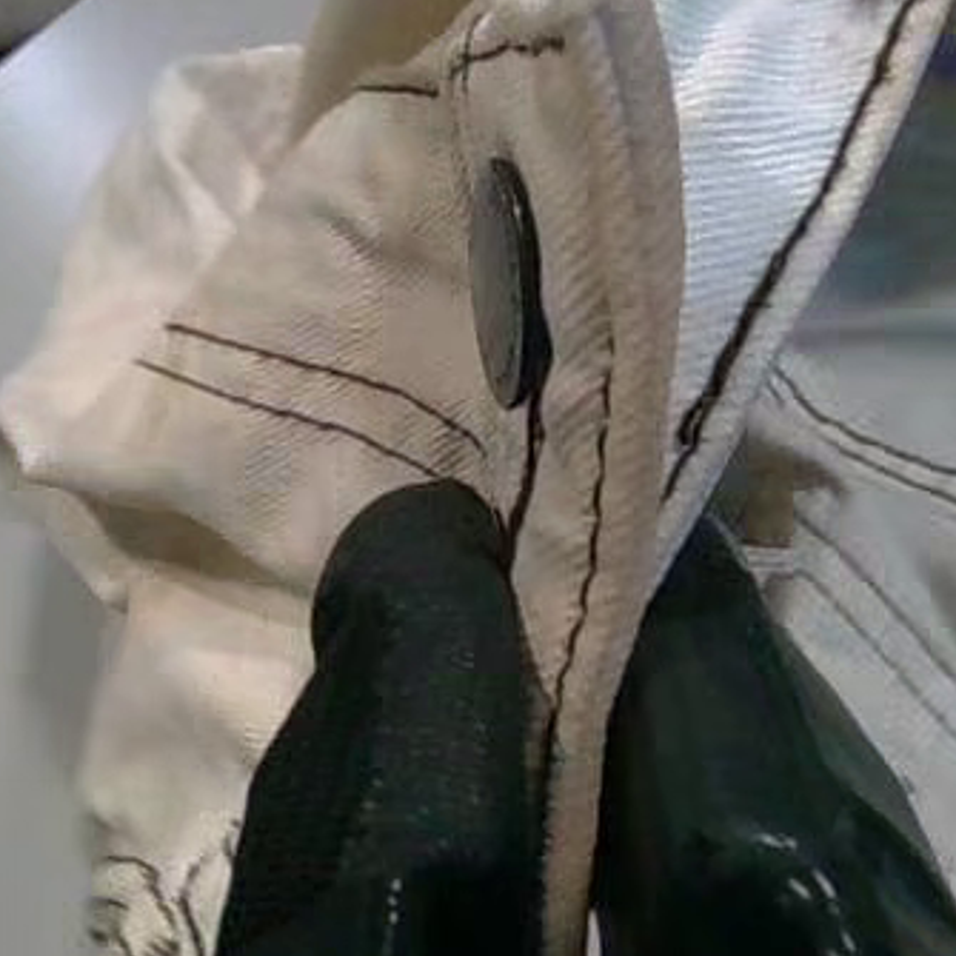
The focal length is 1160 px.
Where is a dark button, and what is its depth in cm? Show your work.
Position in the image: (526, 366)
Opposite edges: (491, 161), (521, 402)
Apparent size = √((521 - 491)² + (402 - 161)²) = 243 px
Real size ≈ 1.6 cm
Distance = focal length · real size / apparent size = 1160 · 1.6 / 243 = 7.6 cm
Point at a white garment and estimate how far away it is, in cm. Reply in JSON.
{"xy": [646, 72], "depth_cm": 6.4}
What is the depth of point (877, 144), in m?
0.08
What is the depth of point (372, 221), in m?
0.13
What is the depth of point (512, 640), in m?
0.07
